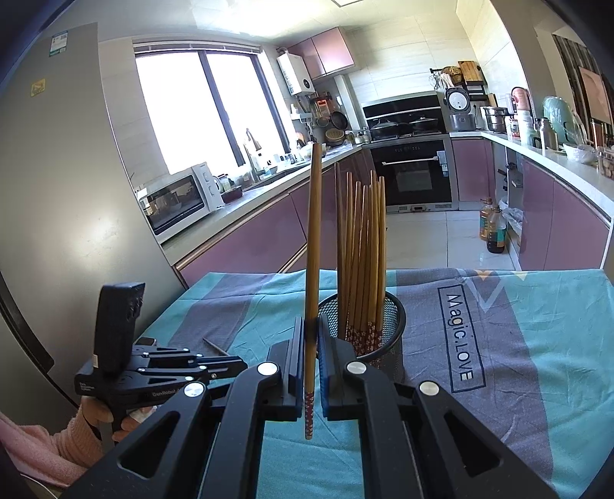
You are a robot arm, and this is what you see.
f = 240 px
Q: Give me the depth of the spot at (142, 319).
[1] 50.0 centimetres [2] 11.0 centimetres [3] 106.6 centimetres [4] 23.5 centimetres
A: 1
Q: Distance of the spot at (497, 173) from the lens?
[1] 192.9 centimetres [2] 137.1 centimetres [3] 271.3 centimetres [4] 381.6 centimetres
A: 2
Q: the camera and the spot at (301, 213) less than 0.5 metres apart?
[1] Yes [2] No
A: 2
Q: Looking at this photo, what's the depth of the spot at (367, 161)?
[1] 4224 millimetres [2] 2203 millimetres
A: 2
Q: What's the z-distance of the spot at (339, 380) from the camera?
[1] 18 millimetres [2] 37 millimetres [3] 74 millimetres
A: 3
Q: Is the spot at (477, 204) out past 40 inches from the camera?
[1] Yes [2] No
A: 1
